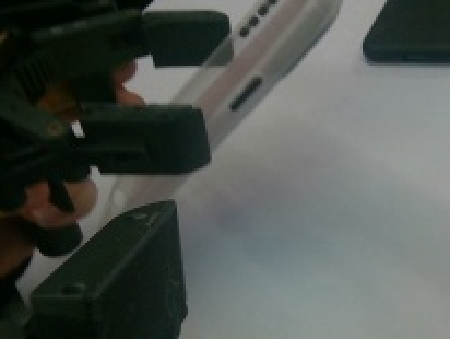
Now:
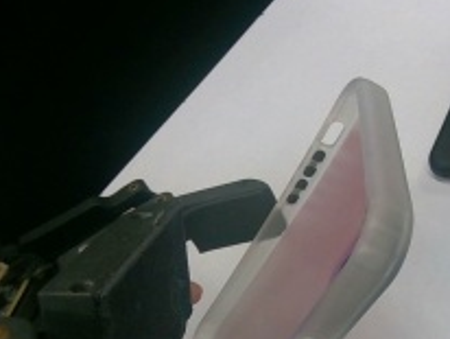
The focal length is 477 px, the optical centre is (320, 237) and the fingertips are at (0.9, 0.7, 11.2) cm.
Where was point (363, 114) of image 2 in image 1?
out of view
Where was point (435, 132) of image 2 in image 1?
[370, 23]
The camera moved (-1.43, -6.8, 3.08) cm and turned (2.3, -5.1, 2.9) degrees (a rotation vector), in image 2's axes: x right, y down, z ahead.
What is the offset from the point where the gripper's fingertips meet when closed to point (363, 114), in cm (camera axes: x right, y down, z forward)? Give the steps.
In image 1: out of view, so can't triangulate
Depth by eye ≈ 11.7 cm
Right of the camera = (x − centre x) × depth ÷ focal length = (363 − 320) × 11.7 ÷ 477 = 1.1 cm
Down from the camera = (y − centre y) × depth ÷ focal length = (114 − 237) × 11.7 ÷ 477 = -3.0 cm
From the fingertips = (right, down, depth) − fingertips = (1.1, -3.0, 11.7) − (0.9, 0.7, 11.2) = (0.2, -3.7, 0.5) cm
Is that point where the fingertips would close? no
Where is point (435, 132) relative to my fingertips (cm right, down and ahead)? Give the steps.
In image 1: (370, 23)
Lens distortion: small
Corrected for the turn = (370, 23) rotated by (-2.3, 5.1, -2.9) degrees = (402, 40)
Parallax in y = 40 − 132 = -92 px
Pixels from centre = 40 − 237 = -197 px
Depth = (focal length × move down − pixels from centre × move ahead) ÷ parallax = (477 × (-6.8) − (-197) × 3.08) ÷ (-92) = (-3243.6 − (-606.76)) ÷ (-92) = -2636.84 ÷ (-92) = 28.7 cm
Right of the camera = (x − centre x) × depth ÷ focal length = (435 − 320) × 28.7 ÷ 477 = 6.9 cm
Down from the camera = (y − centre y) × depth ÷ focal length = (132 − 237) × 28.7 ÷ 477 = -6.3 cm
From the fingertips = (right, down, depth) − fingertips = (6.9, -6.3, 28.7) − (0.9, 0.7, 11.2) = (6.0, -7.0, 17.5) cm
Is that point where the fingertips would close? no
